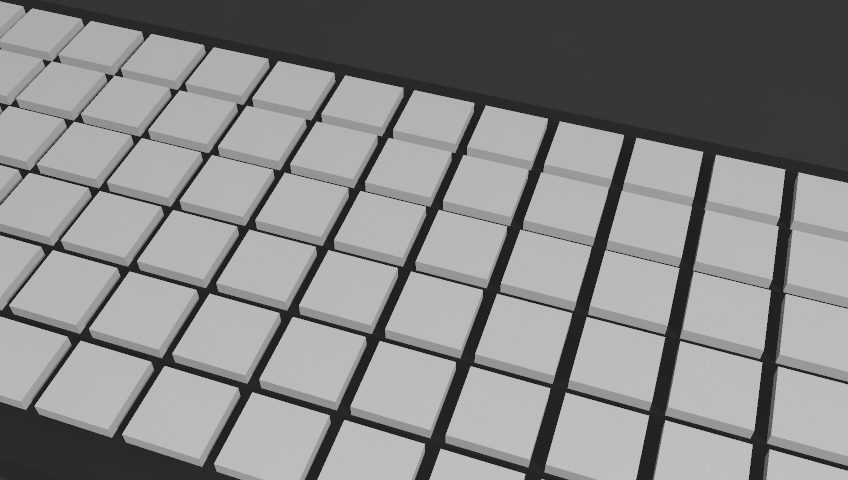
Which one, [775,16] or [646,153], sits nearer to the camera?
[646,153]

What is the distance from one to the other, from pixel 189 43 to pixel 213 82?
0.019 metres

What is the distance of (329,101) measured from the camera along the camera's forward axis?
236 mm

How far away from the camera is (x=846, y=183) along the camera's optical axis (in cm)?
21.6

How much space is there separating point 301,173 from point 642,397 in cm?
9.5

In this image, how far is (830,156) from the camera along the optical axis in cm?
24.7

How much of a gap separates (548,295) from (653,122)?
8.4 centimetres

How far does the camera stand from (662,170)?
21.9cm

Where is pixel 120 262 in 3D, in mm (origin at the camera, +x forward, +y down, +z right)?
(204, 5, -66)

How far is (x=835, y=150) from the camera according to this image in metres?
0.248

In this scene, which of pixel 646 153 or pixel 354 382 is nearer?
pixel 354 382

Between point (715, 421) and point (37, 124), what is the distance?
0.564ft

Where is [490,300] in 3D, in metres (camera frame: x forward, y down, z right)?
(0.198, 0.013, 0.014)

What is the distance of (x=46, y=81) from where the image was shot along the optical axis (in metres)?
0.242

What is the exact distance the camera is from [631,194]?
21.4 cm

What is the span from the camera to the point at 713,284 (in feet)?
0.644

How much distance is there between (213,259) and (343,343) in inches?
1.45

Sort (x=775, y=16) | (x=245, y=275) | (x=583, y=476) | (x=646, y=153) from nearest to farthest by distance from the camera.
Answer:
(x=583, y=476), (x=245, y=275), (x=646, y=153), (x=775, y=16)

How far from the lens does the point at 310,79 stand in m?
0.242

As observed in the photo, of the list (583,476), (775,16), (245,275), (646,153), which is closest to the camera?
(583,476)

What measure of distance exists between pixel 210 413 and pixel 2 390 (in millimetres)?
41

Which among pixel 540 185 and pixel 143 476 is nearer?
pixel 143 476

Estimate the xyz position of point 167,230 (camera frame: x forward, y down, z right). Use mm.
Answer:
(207, -2, -57)
